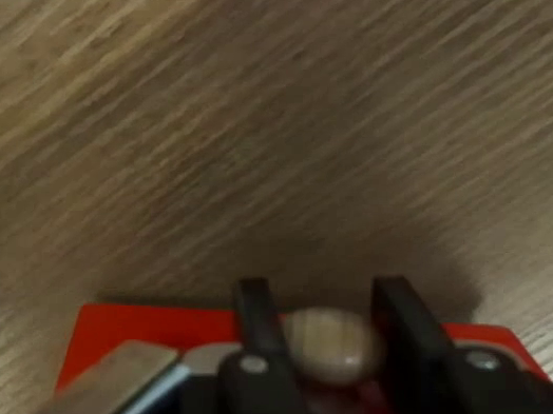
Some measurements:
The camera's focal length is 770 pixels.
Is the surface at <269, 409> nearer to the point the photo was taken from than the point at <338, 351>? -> Yes
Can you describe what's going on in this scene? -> A camera looks down at a brown wood-grain surface that fills most of the view. Along the bottom, black gripper fingers are positioned around a rounded, tan wooden-looking piece, with a bright red object beneath them. The picture is a little blurry, especially close to the camera.
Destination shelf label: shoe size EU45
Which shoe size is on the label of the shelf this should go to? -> EU45
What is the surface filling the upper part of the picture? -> A brown wood-grain surface
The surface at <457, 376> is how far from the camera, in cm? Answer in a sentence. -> The surface at <457, 376> has a depth from the camera of 12.4cm.
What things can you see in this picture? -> A wood-grain surface, a red object, a rounded tan wooden-looking piece, and black gripper fingers with metal screws.
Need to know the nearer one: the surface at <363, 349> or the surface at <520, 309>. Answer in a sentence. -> Between the surface at <520, 309> and the surface at <363, 349>, the nearer to the camera turns out to be the surface at <363, 349>.
